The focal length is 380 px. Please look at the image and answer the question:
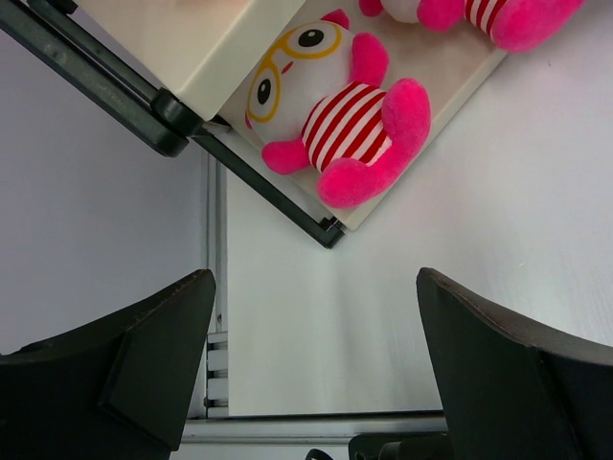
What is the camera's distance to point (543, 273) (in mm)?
285

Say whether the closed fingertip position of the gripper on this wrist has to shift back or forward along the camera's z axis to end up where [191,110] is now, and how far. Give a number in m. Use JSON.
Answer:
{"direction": "forward", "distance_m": 0.027}

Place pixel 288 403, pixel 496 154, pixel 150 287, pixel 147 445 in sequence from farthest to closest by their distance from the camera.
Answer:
1. pixel 150 287
2. pixel 288 403
3. pixel 496 154
4. pixel 147 445

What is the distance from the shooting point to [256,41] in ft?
0.561

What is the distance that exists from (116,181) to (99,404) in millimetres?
391

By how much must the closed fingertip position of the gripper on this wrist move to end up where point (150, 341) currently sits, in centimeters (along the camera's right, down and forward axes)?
(-4.2, 0.9, -5.5)

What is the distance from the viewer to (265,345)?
1.226 feet

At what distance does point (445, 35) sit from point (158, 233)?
37.6 cm

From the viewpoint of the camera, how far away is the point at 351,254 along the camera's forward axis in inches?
14.13

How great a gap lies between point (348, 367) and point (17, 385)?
1.004ft

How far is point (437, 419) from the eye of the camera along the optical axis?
289 mm

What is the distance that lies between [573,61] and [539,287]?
196 mm

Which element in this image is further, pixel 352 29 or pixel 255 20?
pixel 352 29

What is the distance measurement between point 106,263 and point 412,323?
12.06 inches

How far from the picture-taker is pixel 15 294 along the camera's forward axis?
11.96 inches

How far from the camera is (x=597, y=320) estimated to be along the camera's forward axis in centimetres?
26.4

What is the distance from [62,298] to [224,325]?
16.0 centimetres

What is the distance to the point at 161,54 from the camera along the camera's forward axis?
17.9cm

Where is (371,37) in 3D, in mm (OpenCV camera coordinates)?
(48, -154, 297)

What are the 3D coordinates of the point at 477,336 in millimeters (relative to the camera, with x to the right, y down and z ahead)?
(41, 27, 93)

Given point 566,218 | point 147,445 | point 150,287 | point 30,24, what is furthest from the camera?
point 150,287

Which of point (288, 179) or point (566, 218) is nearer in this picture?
point (566, 218)

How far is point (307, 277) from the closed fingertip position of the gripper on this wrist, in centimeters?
22.6

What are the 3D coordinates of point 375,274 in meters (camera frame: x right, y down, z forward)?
(0.059, 0.040, 0.343)

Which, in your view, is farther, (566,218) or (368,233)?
(368,233)

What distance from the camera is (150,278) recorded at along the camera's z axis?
0.426 metres

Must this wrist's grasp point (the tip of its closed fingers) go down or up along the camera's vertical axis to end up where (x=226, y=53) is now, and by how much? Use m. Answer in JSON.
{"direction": "up", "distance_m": 0.098}
